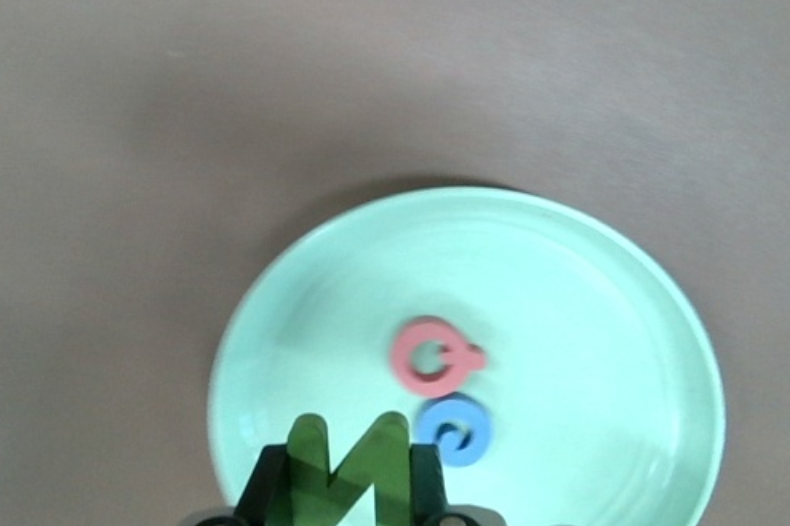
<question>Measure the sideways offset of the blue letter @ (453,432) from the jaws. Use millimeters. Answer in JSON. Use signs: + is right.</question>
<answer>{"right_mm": 37}</answer>
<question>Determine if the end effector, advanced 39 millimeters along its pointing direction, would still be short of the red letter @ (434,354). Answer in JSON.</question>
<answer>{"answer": true}</answer>
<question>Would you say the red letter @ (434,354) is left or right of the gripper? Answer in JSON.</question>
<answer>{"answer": "right"}</answer>
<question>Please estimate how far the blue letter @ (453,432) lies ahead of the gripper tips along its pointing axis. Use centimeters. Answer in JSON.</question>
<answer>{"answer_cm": 8.9}</answer>
